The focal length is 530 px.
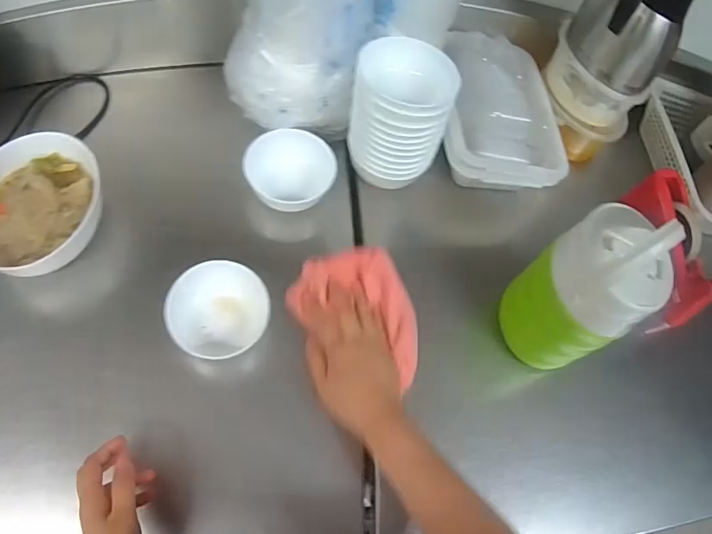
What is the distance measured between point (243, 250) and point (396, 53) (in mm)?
306

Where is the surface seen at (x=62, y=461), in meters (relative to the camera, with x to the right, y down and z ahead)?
(-0.315, 0.209, 0.487)

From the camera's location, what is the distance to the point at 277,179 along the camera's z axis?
24.17 inches

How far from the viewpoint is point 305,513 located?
0.52m

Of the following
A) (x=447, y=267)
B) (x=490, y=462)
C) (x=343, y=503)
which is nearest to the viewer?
(x=343, y=503)

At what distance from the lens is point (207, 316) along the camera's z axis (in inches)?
21.54

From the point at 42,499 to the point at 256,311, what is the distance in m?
0.32

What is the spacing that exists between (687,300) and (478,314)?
337 millimetres

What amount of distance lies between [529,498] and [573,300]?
248 millimetres

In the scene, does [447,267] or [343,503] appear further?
[447,267]

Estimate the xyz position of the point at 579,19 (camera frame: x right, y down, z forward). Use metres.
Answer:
(0.305, -0.325, 0.600)

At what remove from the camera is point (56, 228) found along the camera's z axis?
54.3cm

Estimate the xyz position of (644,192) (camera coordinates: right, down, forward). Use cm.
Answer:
(42.5, -11.9, 69.0)

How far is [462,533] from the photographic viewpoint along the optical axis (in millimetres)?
409

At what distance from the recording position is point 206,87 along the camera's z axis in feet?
2.43

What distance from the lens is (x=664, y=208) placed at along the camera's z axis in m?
0.66

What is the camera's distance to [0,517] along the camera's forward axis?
0.44 metres

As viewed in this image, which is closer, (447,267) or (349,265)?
(349,265)

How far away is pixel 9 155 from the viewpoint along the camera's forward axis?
0.56 meters

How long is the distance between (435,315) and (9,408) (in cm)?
53.2

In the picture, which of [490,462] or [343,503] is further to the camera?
[490,462]

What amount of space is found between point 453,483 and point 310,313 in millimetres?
237

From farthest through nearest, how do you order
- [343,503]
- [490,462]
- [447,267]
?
[447,267] → [490,462] → [343,503]
